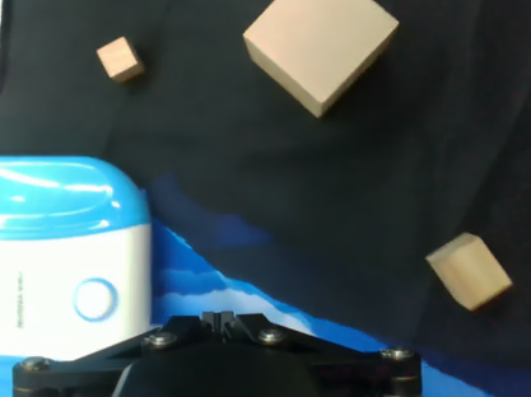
> Not the length, the width: how wide is the button?
That'd be about 2.6 cm.
> Find the depth of the button.
35.4 cm or so.
